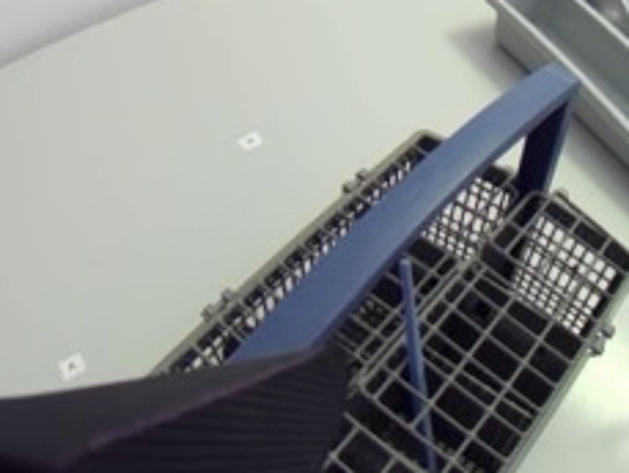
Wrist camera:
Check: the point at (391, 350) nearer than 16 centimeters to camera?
nope
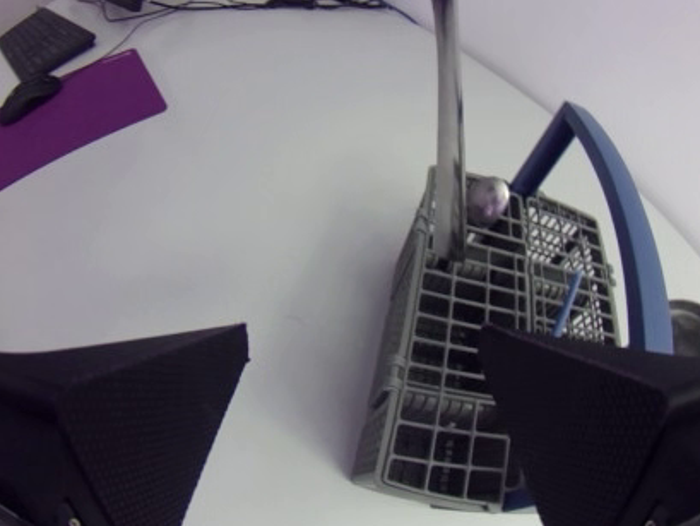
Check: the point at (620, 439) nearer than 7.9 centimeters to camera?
yep
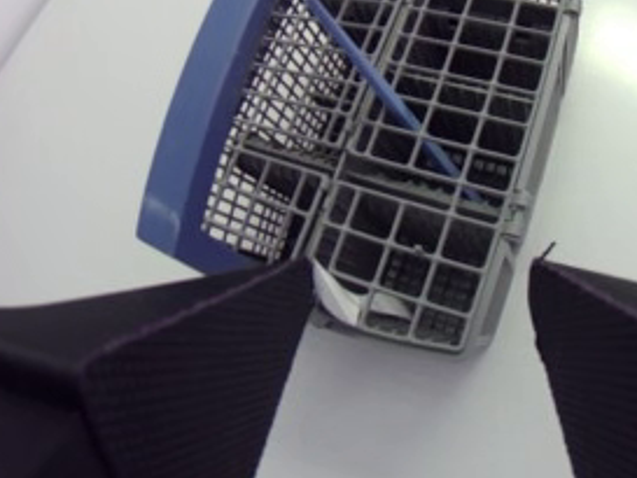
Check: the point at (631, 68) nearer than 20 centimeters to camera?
nope
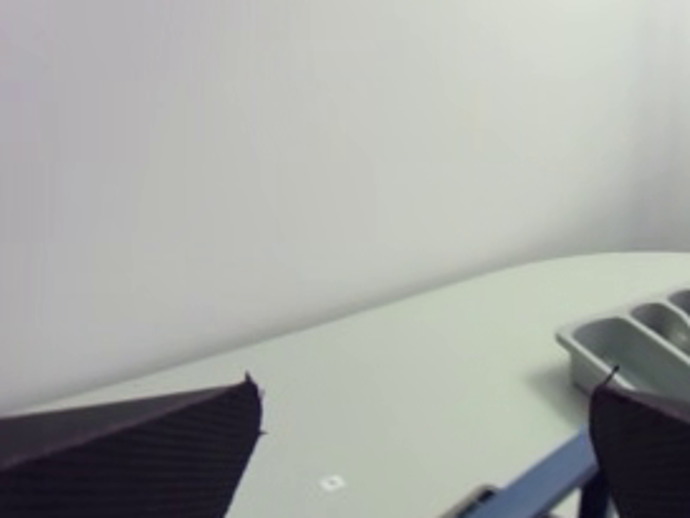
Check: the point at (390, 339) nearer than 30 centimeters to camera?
nope
